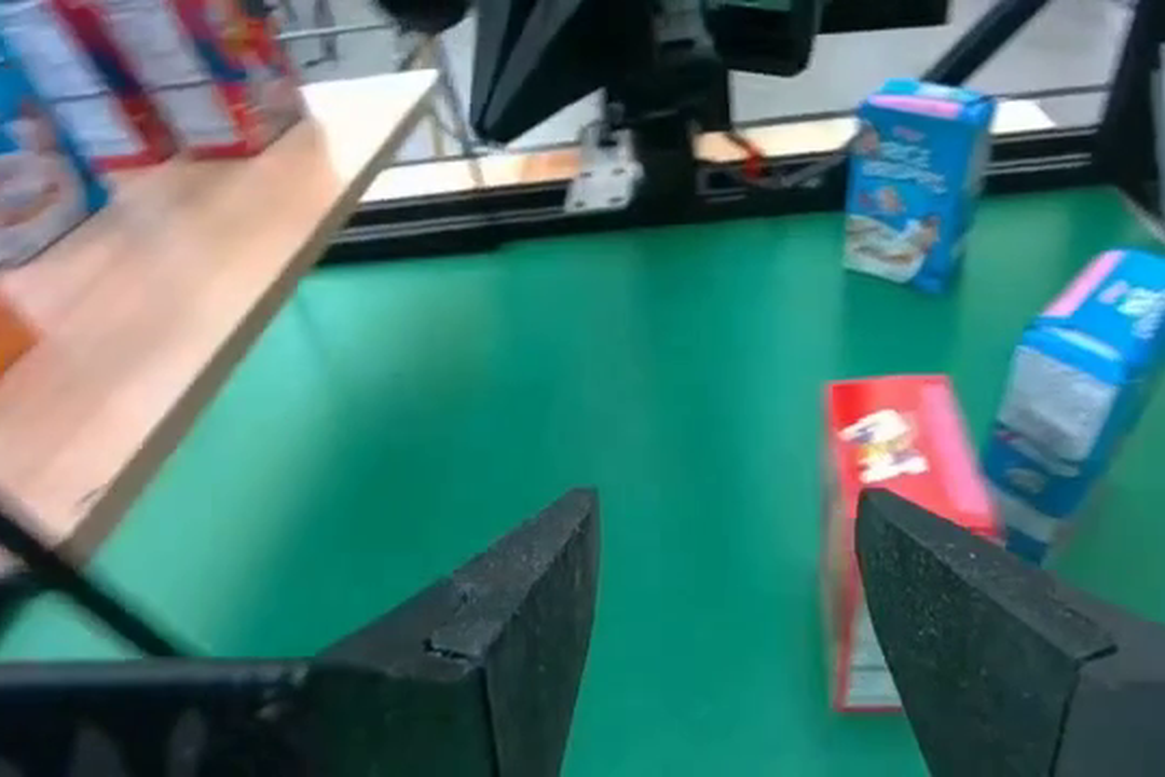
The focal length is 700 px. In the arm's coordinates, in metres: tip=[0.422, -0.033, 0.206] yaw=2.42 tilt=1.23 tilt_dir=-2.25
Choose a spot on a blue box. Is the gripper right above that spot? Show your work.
Blue box: pixel (1094, 352)
Going straight down, the gripper lands: below the image
Error right in the image ≈ 0.131 m
Error up in the image ≈ 0.125 m
Image right, in the arm's axes = (cos(yaw), sin(yaw)) = (cos(2.42), sin(2.42)) = (-0.751, 0.661)
Image up, in the arm's axes = (-sin(yaw), cos(yaw)) = (-0.661, -0.751)
Move = error right × image right + error up × image up = 0.131 × (-0.751, 0.661) + 0.125 × (-0.661, -0.751) = (-0.181, -0.007) m
New position = tip + move = (0.422, -0.033) + (-0.181, -0.007) = (0.241, -0.040) m
Length of the move = √((-0.181)² + (-0.007)²) = 0.181 m
Lined up (within 0.02 m)? 0.181 ≥ 0.02, so no
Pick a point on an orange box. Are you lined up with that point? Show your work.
Orange box: pixel (1, 335)
Going straight down, the gripper lands: below the image
Error right in the image ≈ -0.277 m
Error up in the image ≈ 0.148 m
Image right, in the arm's axes = (cos(yaw), sin(yaw)) = (cos(2.42), sin(2.42)) = (-0.751, 0.661)
Image up, in the arm's axes = (-sin(yaw), cos(yaw)) = (-0.661, -0.751)
Move = error right × image right + error up × image up = -0.277 × (-0.751, 0.661) + 0.148 × (-0.661, -0.751) = (0.110, -0.294) m
New position = tip + move = (0.422, -0.033) + (0.110, -0.294) = (0.532, -0.327) m
Length of the move = √(0.110² + (-0.294)²) = 0.314 m
Lined up (within 0.02 m)? 0.314 ≥ 0.02, so no
